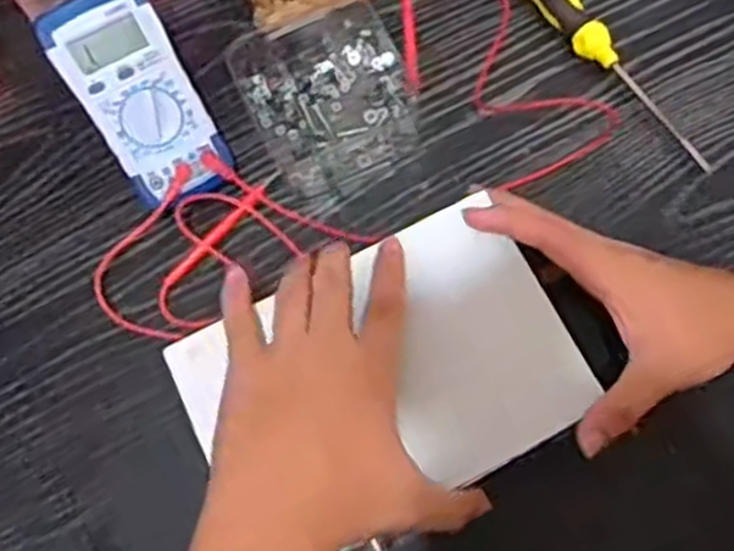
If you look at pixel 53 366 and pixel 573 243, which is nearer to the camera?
pixel 573 243

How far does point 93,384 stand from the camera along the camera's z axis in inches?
22.76

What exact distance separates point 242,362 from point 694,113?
34.8 cm

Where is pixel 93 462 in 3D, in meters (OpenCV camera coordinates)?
(-0.165, 0.113, 0.561)

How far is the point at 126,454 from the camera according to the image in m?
0.560

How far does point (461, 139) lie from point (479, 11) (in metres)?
0.104

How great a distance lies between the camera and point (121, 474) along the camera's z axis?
1.827 ft

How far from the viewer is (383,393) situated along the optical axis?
45.3 cm

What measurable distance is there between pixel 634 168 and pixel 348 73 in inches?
8.23

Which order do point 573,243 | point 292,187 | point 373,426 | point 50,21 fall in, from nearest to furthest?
point 373,426, point 573,243, point 50,21, point 292,187

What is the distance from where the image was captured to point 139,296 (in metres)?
0.604

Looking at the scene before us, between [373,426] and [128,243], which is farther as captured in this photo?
[128,243]

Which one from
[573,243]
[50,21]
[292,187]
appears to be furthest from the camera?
[292,187]

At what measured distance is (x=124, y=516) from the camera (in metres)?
0.550

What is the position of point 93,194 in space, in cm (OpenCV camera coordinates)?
(-18.8, -5.7, 63.0)

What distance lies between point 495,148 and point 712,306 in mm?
192

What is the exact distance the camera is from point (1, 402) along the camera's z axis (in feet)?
1.910

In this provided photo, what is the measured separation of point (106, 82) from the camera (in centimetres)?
55.9

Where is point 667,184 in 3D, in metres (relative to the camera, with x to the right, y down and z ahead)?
(0.199, -0.060, 0.572)

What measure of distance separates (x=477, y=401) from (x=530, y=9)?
291 mm

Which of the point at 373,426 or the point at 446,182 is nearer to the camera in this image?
the point at 373,426

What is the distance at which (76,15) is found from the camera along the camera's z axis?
0.544 metres

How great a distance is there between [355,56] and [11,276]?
0.275 metres
